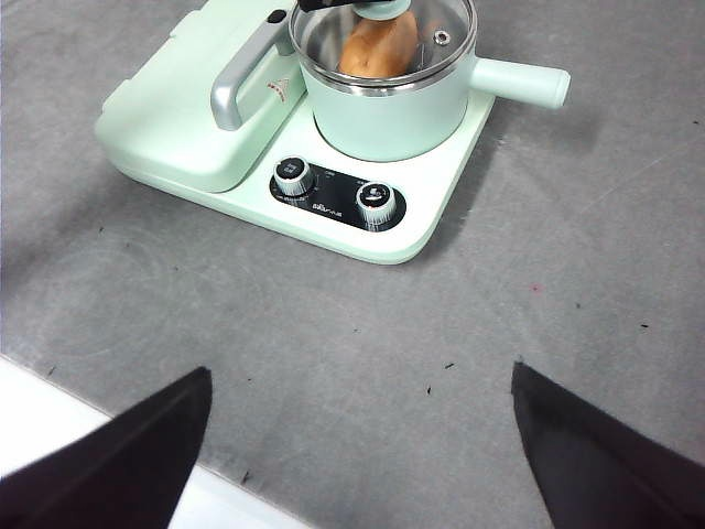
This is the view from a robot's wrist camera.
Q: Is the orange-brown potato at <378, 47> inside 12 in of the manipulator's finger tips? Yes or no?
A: no
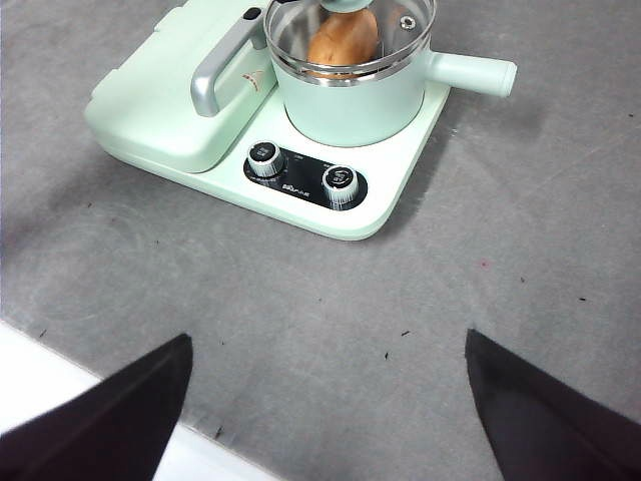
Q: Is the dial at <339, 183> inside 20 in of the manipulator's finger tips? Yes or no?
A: yes
